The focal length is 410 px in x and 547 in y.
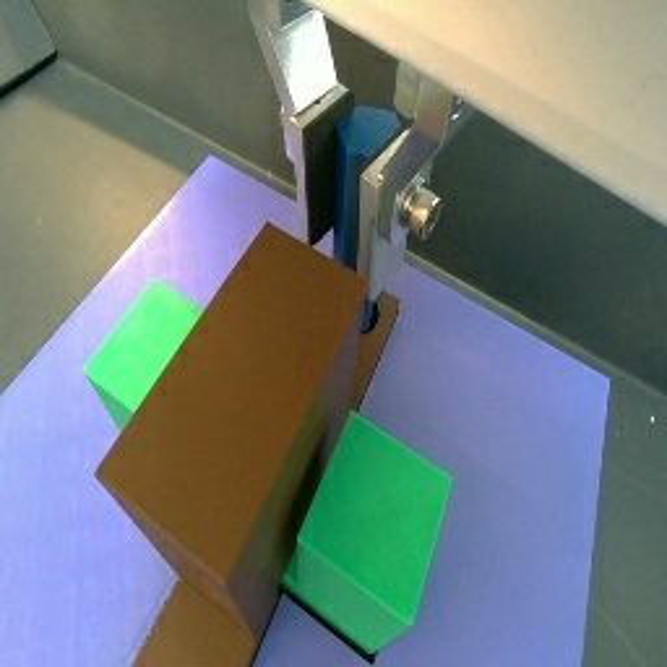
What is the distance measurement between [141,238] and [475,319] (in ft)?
0.560

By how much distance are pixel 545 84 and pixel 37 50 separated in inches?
17.27

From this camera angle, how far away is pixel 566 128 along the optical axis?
0.062 metres

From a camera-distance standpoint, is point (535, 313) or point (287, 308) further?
point (535, 313)

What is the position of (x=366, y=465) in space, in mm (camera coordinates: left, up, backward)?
(-10, -26, -105)

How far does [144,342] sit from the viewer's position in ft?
0.385

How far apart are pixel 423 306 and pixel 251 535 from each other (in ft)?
0.474

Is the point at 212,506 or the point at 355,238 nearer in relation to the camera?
the point at 212,506

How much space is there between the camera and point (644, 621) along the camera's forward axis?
0.195 m

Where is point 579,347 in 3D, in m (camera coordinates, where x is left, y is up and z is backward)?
(-0.165, -0.007, -0.262)

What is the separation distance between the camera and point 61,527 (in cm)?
14.5

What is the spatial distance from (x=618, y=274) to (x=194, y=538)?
26.1 centimetres

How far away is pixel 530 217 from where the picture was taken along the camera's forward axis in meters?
0.245

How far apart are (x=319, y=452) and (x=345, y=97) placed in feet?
0.281

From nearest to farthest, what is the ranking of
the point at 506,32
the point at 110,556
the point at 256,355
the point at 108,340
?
the point at 506,32 < the point at 256,355 < the point at 108,340 < the point at 110,556

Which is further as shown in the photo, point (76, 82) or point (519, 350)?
point (76, 82)

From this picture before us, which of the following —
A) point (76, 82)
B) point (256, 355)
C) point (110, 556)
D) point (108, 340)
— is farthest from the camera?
point (76, 82)

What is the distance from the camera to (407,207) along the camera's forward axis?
0.117 metres

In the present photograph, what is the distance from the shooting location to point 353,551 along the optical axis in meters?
0.096

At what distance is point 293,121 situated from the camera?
0.126 m

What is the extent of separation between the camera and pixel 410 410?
174 mm

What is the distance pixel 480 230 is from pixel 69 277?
0.874ft

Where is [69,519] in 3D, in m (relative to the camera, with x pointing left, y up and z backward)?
(0.093, -0.051, -0.146)
